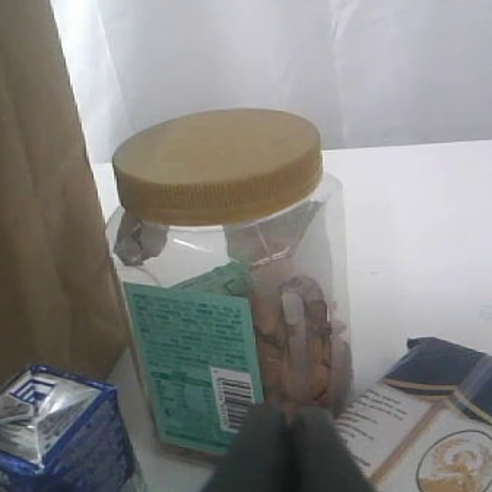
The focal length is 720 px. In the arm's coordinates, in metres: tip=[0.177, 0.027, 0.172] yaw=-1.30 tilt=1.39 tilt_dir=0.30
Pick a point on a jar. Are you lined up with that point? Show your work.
Jar: pixel (227, 272)
Where the gripper would land, going straight down: below the image
Gap right in the image ~ -0.037 m
Gap up in the image ~ 0.188 m
Image right, in the arm's axes = (cos(yaw), sin(yaw)) = (cos(-1.30), sin(-1.30)) = (0.267, -0.964)
Image up, in the arm's axes = (-sin(yaw), cos(yaw)) = (0.964, 0.267)
Move = gap right * image right + gap up * image up = -0.037 * (0.267, -0.964) + 0.188 * (0.964, 0.267) = (0.171, 0.086) m
Goal = tip + move = (0.177, 0.027) + (0.171, 0.086) = (0.348, 0.113) m
Length of the move = sqrt(0.171**2 + 0.086**2) = 0.191 m
Lined up (within 0.02 m)? 0.191 >= 0.02, so no
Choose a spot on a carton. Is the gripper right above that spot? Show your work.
Carton: pixel (50, 475)
Where the gripper would land, going straight down: below the image
Gap right in the image ~ -0.098 m
Gap up in the image ~ 0.095 m
Image right, in the arm's axes = (cos(yaw), sin(yaw)) = (cos(-1.30), sin(-1.30)) = (0.267, -0.964)
Image up, in the arm's axes = (-sin(yaw), cos(yaw)) = (0.964, 0.267)
Move = gap right * image right + gap up * image up = -0.098 * (0.267, -0.964) + 0.095 * (0.964, 0.267) = (0.065, 0.120) m
Goal = tip + move = (0.177, 0.027) + (0.065, 0.120) = (0.242, 0.147) m
Length of the move = sqrt(0.065**2 + 0.120**2) = 0.136 m
Lined up (within 0.02 m)? 0.136 >= 0.02, so no
